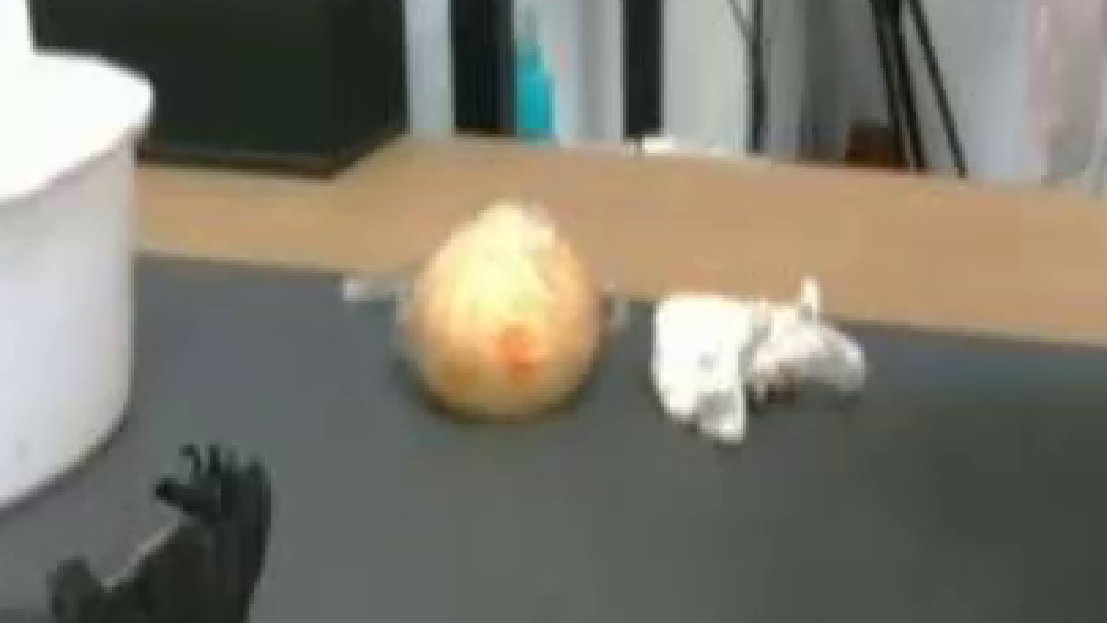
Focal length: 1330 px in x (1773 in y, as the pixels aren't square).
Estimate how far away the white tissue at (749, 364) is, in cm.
53.7
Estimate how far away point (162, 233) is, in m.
0.725
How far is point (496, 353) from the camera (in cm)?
51.3
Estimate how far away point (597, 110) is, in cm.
157.2
